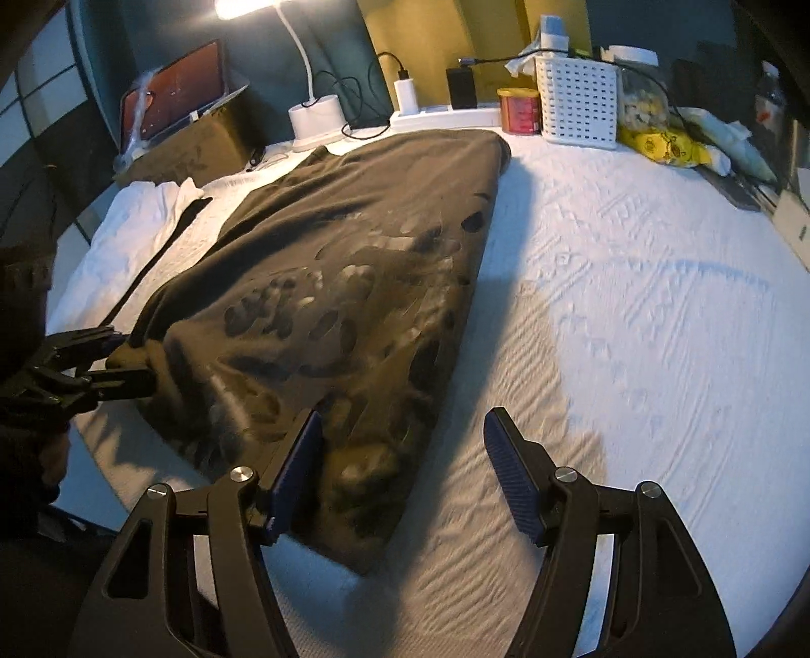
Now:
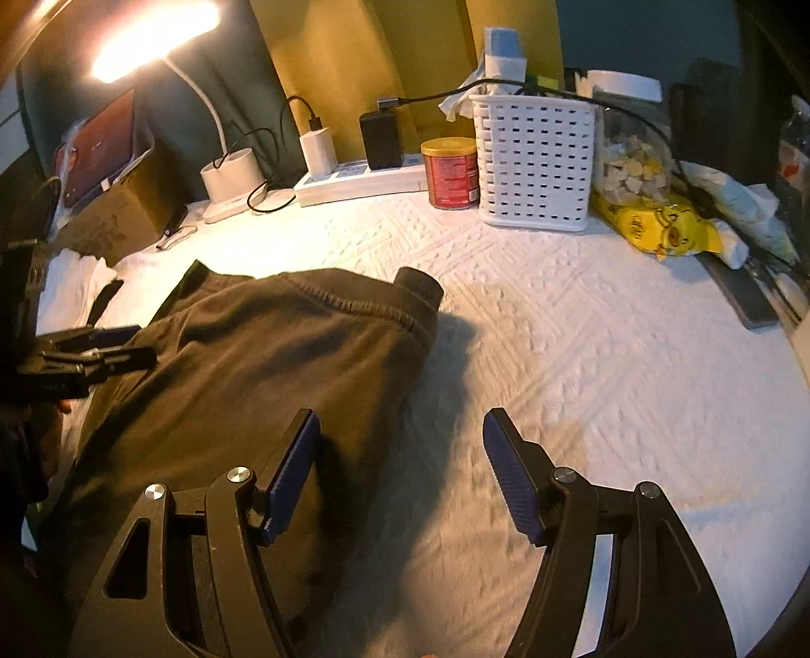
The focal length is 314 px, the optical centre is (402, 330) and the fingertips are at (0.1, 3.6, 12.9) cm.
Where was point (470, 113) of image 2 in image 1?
[530, 70]
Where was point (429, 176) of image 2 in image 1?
[504, 111]
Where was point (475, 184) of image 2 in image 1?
[539, 117]
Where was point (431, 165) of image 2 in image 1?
[507, 103]
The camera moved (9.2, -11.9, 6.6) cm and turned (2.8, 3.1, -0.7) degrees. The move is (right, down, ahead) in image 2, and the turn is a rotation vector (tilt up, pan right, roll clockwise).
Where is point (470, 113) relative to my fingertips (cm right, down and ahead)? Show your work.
Match in image 1: (530, 70)
Lens distortion: too large to triangulate
Estimated depth ~ 23.3 cm
Right of the camera ~ 6.2 cm
Down from the camera ~ -20.0 cm
Offset = (right, down, depth) - fingertips = (6.2, -20.0, 23.3) - (0.1, 3.6, 12.9) = (6.1, -23.6, 10.4) cm
Between the fingers? no
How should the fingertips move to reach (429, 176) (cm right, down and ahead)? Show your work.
Match in image 1: (504, 111)
Lens distortion: too large to triangulate
Estimated depth ~ 26.6 cm
Right of the camera ~ 2.5 cm
Down from the camera ~ -14.3 cm
Offset = (right, down, depth) - fingertips = (2.5, -14.3, 26.6) - (0.1, 3.6, 12.9) = (2.4, -17.9, 13.7) cm
Between the fingers? no
